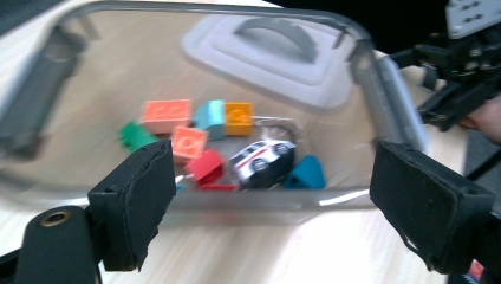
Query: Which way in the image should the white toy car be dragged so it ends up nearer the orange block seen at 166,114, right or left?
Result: left
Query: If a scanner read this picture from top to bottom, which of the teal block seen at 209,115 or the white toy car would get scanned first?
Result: the teal block
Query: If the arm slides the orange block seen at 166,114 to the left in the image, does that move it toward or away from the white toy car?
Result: away from
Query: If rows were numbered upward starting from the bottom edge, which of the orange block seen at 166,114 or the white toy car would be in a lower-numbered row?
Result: the white toy car
